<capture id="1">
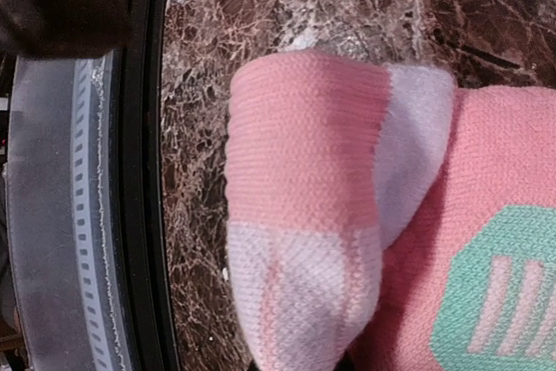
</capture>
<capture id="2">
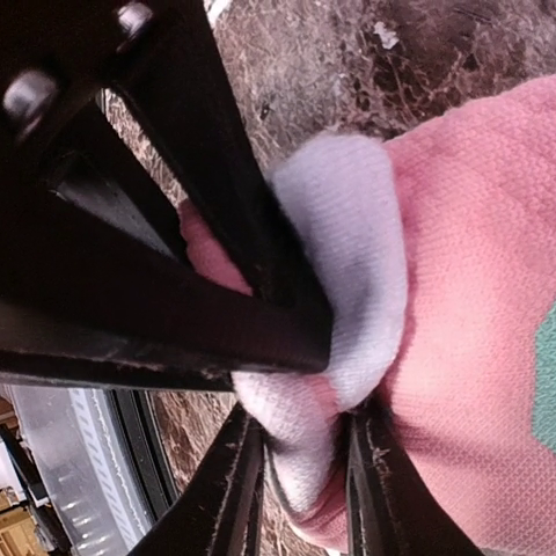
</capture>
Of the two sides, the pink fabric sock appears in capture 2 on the right.
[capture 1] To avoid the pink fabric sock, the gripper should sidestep left.
